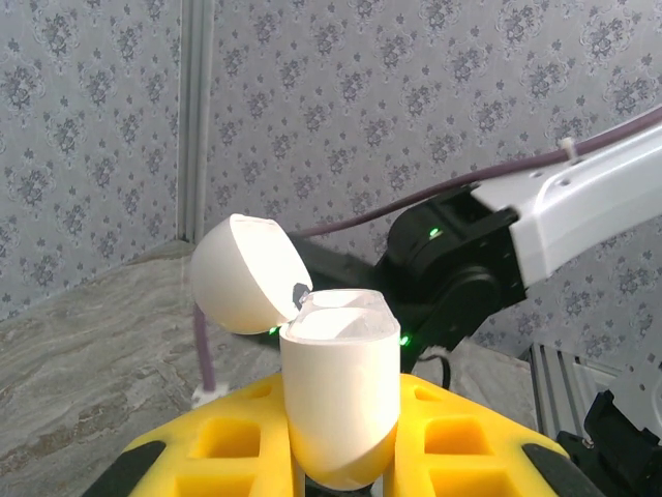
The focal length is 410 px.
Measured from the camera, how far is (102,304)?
608 mm

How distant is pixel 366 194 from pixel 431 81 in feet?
0.713

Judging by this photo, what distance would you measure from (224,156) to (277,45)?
23.7cm

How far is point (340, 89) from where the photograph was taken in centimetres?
69.8

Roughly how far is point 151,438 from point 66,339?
1.898 feet

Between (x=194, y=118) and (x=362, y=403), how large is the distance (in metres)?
0.825

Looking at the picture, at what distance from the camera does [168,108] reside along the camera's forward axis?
74.7cm

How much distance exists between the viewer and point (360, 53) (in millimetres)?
667

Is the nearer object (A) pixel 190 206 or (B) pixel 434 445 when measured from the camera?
(B) pixel 434 445

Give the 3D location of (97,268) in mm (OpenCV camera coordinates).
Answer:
(-412, 34, 697)

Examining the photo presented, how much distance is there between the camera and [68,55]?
547 millimetres

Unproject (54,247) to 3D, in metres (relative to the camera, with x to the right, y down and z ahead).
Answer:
(-0.426, -0.002, 0.608)

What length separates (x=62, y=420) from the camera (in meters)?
0.424

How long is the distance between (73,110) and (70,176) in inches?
3.79

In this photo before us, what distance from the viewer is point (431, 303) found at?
22.7 centimetres

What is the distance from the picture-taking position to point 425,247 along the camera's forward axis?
0.774 feet

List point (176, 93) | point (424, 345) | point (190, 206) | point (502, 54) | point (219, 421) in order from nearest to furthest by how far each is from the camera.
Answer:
point (219, 421)
point (424, 345)
point (502, 54)
point (176, 93)
point (190, 206)

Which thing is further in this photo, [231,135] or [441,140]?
[231,135]

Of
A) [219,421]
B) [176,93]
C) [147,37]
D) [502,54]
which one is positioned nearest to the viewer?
[219,421]

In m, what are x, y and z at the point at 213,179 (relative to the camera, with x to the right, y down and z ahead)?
(-0.255, -0.145, 0.846)

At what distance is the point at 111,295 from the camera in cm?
63.3

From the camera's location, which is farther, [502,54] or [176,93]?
[176,93]

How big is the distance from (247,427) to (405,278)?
18.2cm
